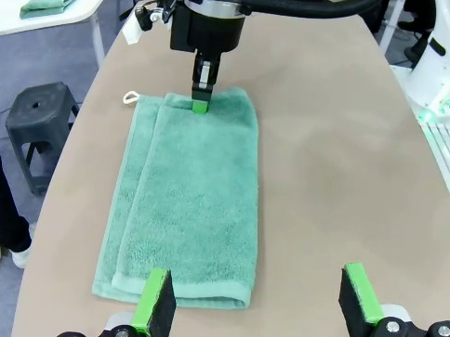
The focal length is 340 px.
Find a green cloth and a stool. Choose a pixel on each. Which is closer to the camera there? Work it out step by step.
Green cloth: at (184, 213), depth ≈ 41.5 cm
Stool: at (37, 123), depth ≈ 110.5 cm
Comparison: 41.5 < 110.5
Answer: green cloth
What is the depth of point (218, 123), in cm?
51.1
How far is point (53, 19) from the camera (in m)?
0.716
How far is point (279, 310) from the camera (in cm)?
35.6
